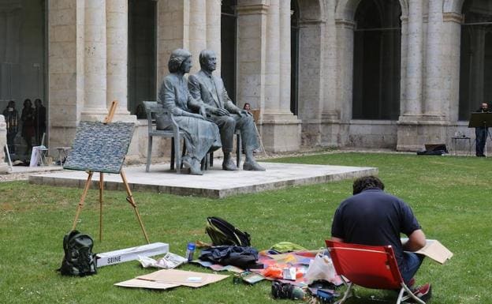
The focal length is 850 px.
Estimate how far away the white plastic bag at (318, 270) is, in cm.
654.3
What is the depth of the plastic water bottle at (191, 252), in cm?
744.5
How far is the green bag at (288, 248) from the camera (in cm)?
778.1
